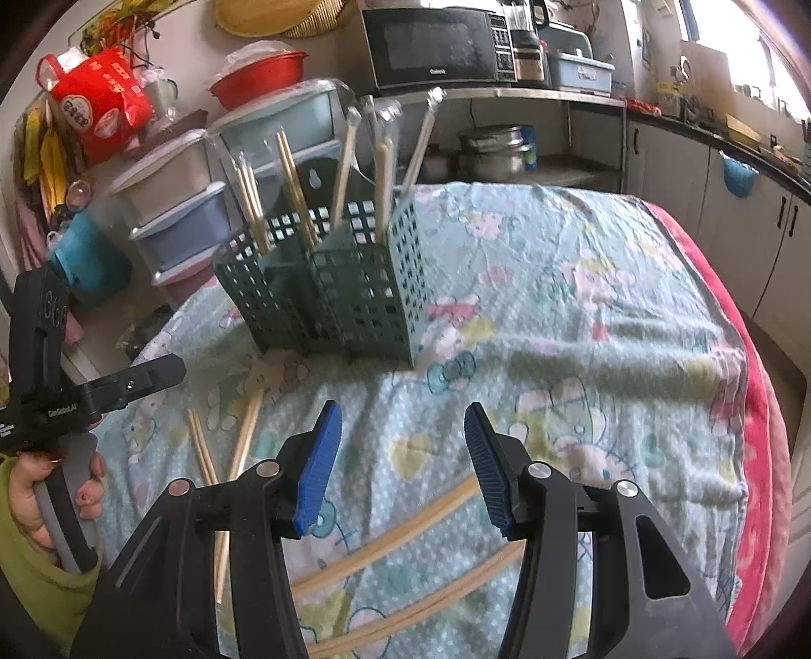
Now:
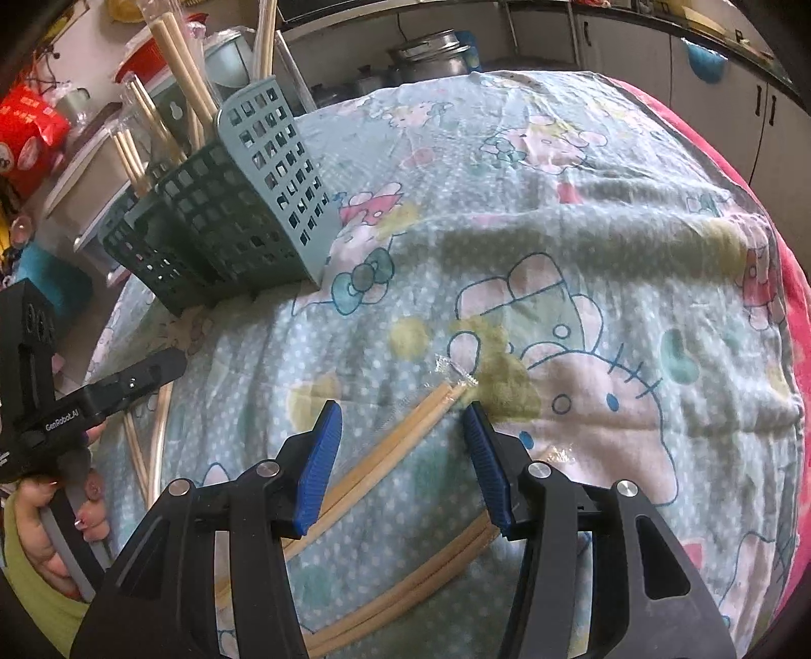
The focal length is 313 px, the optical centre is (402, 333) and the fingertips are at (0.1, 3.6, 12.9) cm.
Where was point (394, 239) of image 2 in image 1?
[478, 347]
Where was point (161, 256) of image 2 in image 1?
[275, 302]
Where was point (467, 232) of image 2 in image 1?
[530, 354]
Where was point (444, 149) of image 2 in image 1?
[513, 271]
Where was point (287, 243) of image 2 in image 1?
[403, 331]
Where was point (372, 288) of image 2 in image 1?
[458, 379]
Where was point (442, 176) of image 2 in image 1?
[511, 298]
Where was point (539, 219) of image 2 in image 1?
[578, 352]
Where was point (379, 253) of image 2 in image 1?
[466, 356]
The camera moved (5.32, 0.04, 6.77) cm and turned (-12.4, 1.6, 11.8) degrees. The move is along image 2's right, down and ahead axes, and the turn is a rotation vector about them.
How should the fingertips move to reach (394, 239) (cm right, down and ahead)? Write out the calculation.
Same point in image 1: (478, 347)
Lens distortion: small
Without the rotation = (478, 347) rotated by (12.4, -1.6, -11.8) degrees = (464, 264)
Shift in x = 464 − 394 = 70 px
Pixels from centre = 464 − 402 = 62 px
Depth = (focal length × move right − pixels from centre × move ahead) / shift = (313 × 5.32 − 62 × 6.77) / 70 = (1665.16 − 419.74) / 70 = 1245.42 / 70 = 17.8 cm
Right of the camera ≈ -0.5 cm
Down from the camera ≈ -5.6 cm
Offset = (right, down, depth) − fingertips = (-0.5, -5.6, 17.8) − (0.1, 3.6, 12.9) = (-0.6, -9.2, 4.9) cm
If I closed now, would that point be between the fingertips? no
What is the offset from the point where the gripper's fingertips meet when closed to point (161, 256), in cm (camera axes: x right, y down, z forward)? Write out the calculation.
Same point in image 1: (275, 302)
Lens distortion: too large to triangulate
Estimated depth ≈ 17.2 cm
Right of the camera ≈ -17.6 cm
Down from the camera ≈ -5.6 cm
Offset = (right, down, depth) − fingertips = (-17.6, -5.6, 17.2) − (0.1, 3.6, 12.9) = (-17.7, -9.2, 4.3) cm
If I closed now, would that point be between the fingertips? no
